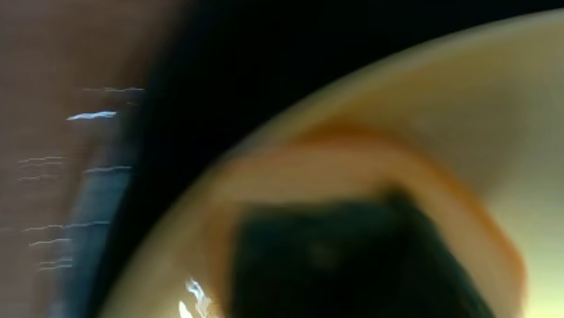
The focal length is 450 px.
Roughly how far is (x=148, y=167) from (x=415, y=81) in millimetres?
55

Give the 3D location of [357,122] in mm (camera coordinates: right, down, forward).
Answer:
(14, -7, 84)

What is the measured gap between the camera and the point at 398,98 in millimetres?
83

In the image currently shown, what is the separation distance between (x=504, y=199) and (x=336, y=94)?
0.04 metres

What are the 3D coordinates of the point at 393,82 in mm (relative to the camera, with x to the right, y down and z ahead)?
(20, -14, 82)

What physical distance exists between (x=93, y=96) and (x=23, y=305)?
5.5 centimetres

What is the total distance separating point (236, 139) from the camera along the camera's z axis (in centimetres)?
8.8

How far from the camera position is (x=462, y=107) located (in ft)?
0.27

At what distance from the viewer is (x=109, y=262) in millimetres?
98

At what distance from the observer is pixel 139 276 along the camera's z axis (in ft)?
0.31

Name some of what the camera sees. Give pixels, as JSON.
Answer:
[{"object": "dark block", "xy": [348, 302]}]

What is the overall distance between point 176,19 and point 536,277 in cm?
9.0

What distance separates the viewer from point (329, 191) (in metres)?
0.08

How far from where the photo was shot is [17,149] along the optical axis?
95mm

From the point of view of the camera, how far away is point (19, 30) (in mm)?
89
